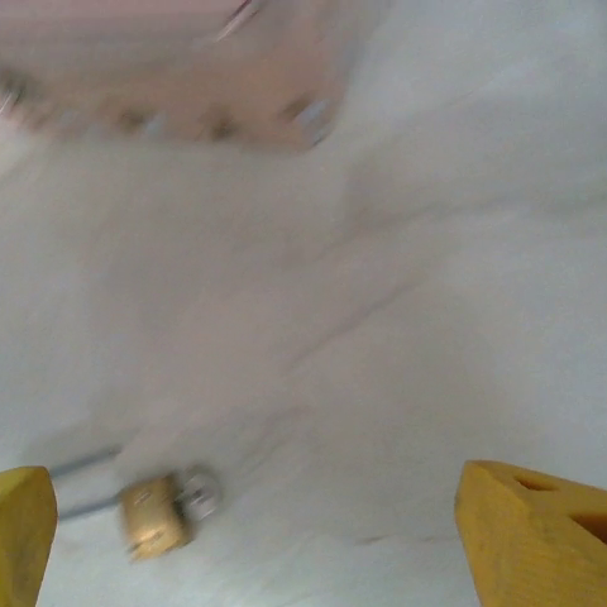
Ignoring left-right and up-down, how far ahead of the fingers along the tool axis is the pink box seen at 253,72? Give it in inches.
4.1 inches.

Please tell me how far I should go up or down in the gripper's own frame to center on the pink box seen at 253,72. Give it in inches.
2.7 inches up.

